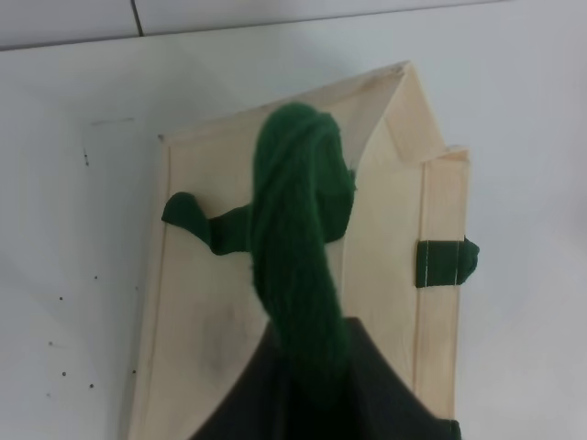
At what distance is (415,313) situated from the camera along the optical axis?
0.479 m

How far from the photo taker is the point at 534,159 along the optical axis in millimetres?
545

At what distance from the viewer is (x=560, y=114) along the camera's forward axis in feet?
1.827

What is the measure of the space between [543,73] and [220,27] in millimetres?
325

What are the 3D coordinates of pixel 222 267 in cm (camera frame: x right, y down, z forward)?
(-5.7, 4.1, 45.6)

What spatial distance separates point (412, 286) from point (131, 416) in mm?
257

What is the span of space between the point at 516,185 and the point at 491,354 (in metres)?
0.161

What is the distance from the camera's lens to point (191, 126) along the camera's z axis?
1.671ft

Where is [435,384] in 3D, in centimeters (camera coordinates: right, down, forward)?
(12.2, 14.3, 47.9)

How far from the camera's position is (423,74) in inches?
21.81

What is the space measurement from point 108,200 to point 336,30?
274 mm

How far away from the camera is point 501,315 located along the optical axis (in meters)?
0.509

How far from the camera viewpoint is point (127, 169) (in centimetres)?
50.8

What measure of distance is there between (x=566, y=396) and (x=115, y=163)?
45.3 cm

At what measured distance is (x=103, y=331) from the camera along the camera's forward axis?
0.475 metres

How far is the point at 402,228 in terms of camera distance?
47.6 centimetres

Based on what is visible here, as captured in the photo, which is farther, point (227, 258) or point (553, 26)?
point (553, 26)

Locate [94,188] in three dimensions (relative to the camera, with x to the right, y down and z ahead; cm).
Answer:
(-17.7, -2.6, 50.1)

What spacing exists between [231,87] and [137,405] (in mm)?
296

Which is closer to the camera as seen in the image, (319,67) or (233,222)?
(233,222)
